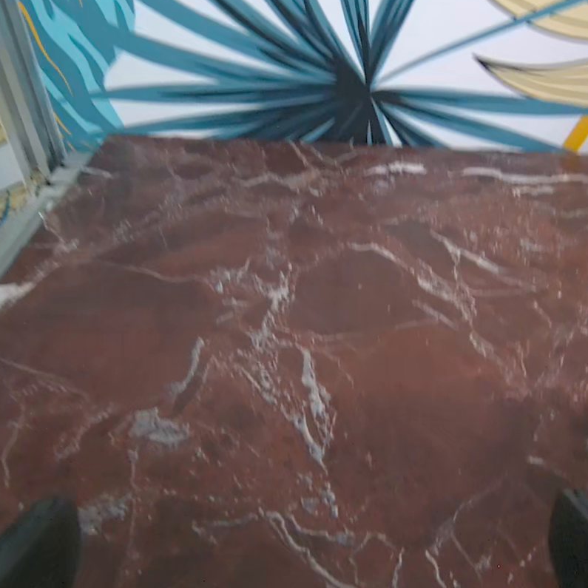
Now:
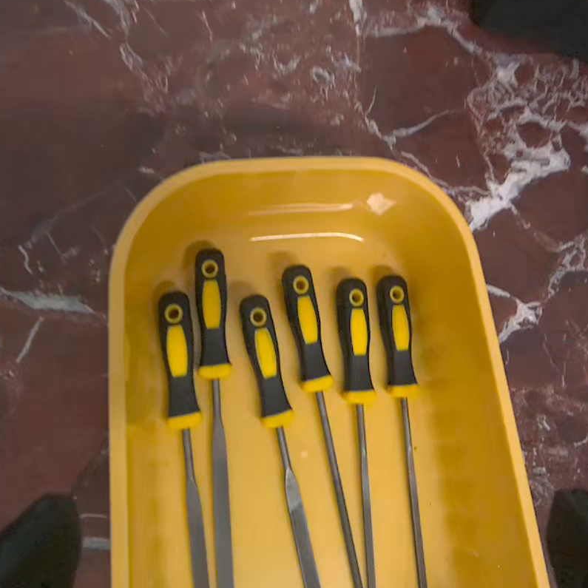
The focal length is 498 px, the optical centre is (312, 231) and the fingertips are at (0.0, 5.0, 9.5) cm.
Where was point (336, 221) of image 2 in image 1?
out of view
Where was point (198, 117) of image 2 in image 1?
[568, 401]
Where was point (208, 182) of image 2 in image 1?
out of view
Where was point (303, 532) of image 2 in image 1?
out of view
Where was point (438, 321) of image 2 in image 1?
out of view
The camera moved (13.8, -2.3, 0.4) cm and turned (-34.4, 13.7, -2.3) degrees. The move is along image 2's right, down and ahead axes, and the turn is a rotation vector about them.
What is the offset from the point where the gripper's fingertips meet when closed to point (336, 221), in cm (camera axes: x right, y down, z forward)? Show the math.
Same point in image 1: out of view, so can't triangulate
Depth by eye ≈ 28.2 cm
Right of the camera = (x - centre x) · depth / focal length = (336 - 312) · 28.2 / 498 = 1.4 cm
Down from the camera = (y - centre y) · depth / focal length = (221 - 231) · 28.2 / 498 = -0.6 cm
From the fingertips = (right, down, depth) - fingertips = (1.4, -0.6, 28.2) - (0.0, 5.0, 9.5) = (1.4, -5.6, 18.7) cm
Would the fingertips close on that exact spot? no
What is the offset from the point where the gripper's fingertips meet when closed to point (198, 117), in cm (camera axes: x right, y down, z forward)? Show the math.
Same point in image 1: (568, 401)
Lens distortion: small
Corrected for the turn = (568, 401) rotated by (34.4, -13.7, 2.3) degrees = (425, 97)
Parallax in x = 425 - 198 = 227 px
Pixels from centre = 425 - 312 = 113 px
Depth = (focal length · move right - pixels from centre · move ahead) / parallax = (498 · 13.8 - 113 · 0.4) / 227 = (6872.4 - 45.2) / 227 = 6827.2 / 227 = 30.1 cm
Right of the camera ≈ -6.9 cm
Down from the camera ≈ -6.4 cm
From the fingertips = (right, down, depth) - fingertips = (-6.9, -6.4, 30.1) - (0.0, 5.0, 9.5) = (-6.9, -11.4, 20.6) cm
Would the fingertips close on that exact spot? no
